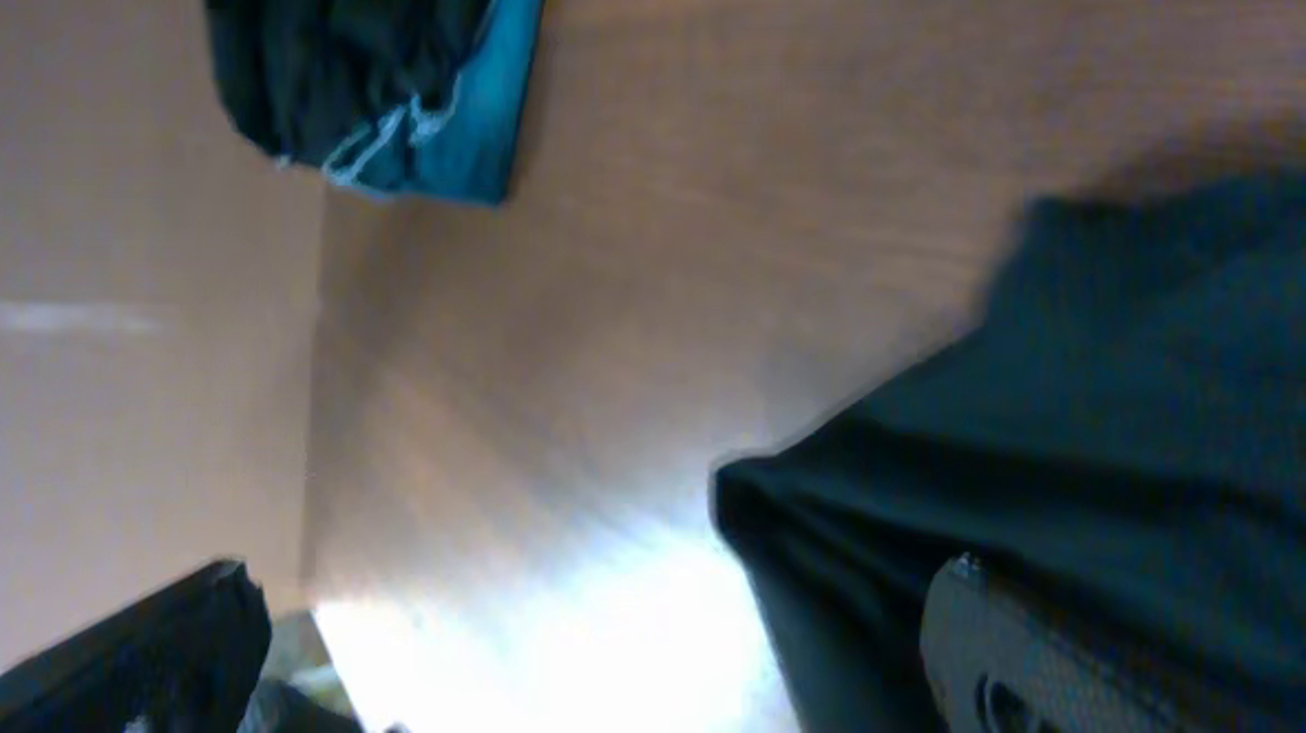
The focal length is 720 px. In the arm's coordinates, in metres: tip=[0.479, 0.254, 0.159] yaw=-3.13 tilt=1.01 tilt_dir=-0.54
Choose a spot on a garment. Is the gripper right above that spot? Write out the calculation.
Garment: pixel (1081, 449)
Spot straight below the gripper: (1085, 477)
Gap right in the image ~ -0.001 m
Gap up in the image ~ 0.008 m
Image right, in the arm's axes = (cos(yaw), sin(yaw)) = (cos(-3.13), sin(-3.13)) = (-1.000, -0.012)
Image up, in the arm's axes = (-sin(yaw), cos(yaw)) = (0.012, -1.000)
Move = gap right * image right + gap up * image up = -0.001 * (-1.000, -0.012) + 0.008 * (0.012, -1.000) = (0.001, -0.008) m
Goal = tip + move = (0.479, 0.254) + (0.001, -0.008) = (0.480, 0.246) m
Distance to move = sqrt(0.001**2 + (-0.008)**2) = 0.008 m
Lined up (within 0.02 m)? 0.008 < 0.02, so yes
